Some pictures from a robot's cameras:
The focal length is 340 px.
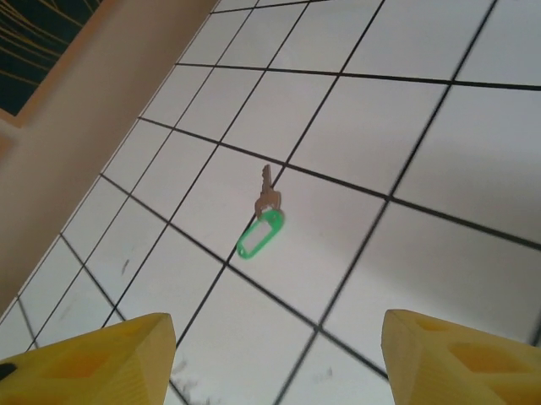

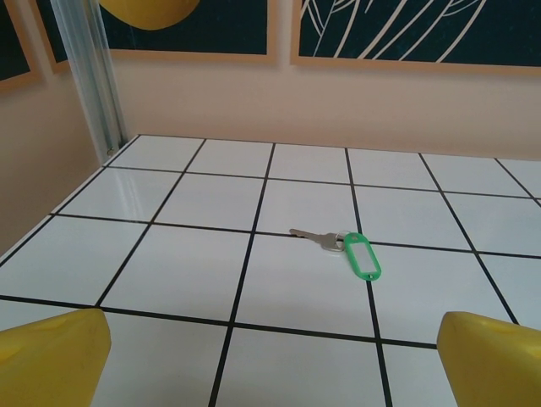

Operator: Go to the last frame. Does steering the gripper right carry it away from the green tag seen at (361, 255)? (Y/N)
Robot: N
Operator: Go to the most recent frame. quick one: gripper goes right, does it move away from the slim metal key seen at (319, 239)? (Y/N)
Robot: N
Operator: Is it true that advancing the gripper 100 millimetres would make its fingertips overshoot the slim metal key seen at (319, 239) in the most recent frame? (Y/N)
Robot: N
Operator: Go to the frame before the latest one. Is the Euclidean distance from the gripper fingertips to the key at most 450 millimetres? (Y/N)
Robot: Y
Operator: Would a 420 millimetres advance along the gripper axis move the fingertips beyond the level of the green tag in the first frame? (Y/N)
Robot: Y
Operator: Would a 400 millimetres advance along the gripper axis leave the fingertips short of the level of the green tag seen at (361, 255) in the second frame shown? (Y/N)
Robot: N
